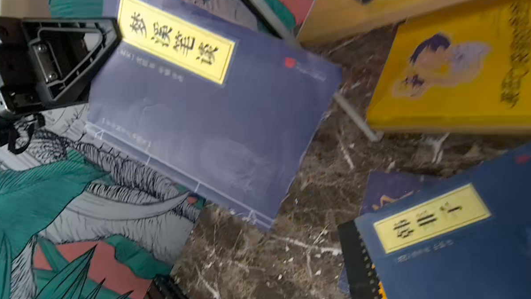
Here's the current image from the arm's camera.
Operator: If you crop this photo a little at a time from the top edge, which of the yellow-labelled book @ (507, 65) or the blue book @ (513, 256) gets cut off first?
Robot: the yellow-labelled book
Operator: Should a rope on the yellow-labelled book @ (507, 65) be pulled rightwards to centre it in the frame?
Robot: no
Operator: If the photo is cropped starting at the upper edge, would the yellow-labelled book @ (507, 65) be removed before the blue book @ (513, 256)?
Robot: yes
